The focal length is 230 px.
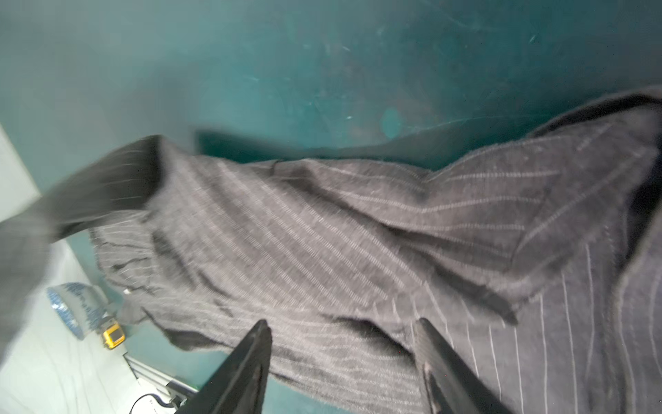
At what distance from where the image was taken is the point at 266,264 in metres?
0.168

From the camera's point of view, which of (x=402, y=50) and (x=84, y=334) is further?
(x=84, y=334)

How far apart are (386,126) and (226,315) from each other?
276 millimetres

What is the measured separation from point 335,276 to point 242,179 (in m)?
0.089

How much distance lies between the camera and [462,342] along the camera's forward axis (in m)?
0.149

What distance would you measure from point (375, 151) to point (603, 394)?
0.173 m

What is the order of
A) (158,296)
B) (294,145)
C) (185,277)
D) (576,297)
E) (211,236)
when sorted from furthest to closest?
1. (158,296)
2. (185,277)
3. (211,236)
4. (294,145)
5. (576,297)

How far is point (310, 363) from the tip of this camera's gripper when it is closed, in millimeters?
173

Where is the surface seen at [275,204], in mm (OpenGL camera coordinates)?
(-41, -2, -155)

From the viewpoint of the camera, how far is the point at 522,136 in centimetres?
10.6

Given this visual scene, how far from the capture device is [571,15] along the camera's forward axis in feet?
0.289

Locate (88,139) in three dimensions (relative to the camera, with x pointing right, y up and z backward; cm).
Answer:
(-33.3, 7.7, -30.8)

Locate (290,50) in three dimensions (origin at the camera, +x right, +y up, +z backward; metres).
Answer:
(-0.029, 0.086, -0.143)

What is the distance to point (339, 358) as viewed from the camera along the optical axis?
200 millimetres

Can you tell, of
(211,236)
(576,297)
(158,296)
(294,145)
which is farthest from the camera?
(158,296)

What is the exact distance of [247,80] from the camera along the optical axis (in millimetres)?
164

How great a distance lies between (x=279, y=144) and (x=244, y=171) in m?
0.031

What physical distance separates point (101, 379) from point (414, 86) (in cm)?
86.9

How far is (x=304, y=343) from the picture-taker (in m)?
0.214

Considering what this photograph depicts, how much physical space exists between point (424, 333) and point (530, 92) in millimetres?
104

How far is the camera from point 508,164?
9.8 centimetres

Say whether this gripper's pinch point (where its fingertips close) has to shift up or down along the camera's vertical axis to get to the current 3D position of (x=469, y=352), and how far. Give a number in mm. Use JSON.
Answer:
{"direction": "down", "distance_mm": 42}

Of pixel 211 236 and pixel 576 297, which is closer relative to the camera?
pixel 576 297

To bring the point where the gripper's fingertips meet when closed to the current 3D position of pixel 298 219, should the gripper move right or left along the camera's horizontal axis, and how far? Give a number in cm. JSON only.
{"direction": "left", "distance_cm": 2.4}

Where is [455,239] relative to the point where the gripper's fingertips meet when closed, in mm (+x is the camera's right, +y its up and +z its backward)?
(60, 32, -22)

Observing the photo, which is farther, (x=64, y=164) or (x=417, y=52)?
(x=64, y=164)

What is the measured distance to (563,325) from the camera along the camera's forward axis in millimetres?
120
